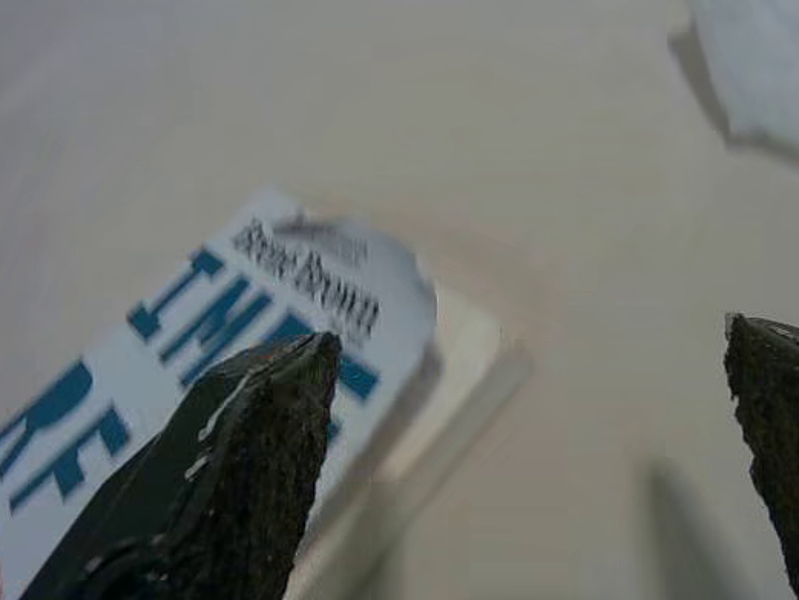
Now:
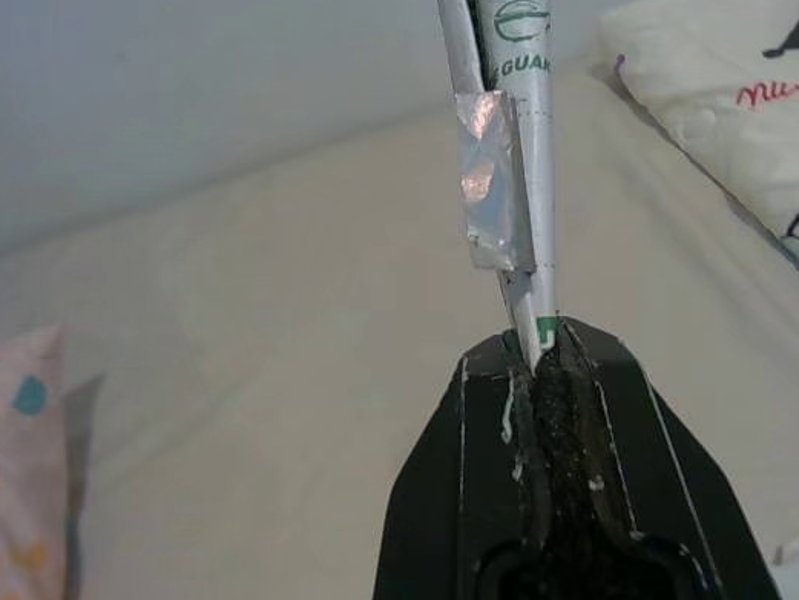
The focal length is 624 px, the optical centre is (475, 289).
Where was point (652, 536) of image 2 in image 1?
on the gripper
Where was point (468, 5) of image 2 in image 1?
moved
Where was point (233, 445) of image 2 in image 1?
[61, 100]
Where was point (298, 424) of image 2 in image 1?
[137, 63]
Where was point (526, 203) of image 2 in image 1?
out of view
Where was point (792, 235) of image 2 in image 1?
out of view
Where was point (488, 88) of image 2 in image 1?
moved
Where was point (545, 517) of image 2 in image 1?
on the gripper
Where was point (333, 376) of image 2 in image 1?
[181, 19]
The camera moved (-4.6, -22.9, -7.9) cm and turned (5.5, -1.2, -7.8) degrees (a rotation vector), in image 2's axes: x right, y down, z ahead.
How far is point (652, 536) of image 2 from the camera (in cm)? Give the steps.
In image 1: it moves with the camera, so can't triangulate
Estimated depth: about 6.0 cm
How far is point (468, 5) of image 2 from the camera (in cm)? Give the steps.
In image 1: it moved, so can't triangulate
Estimated depth: about 11.2 cm
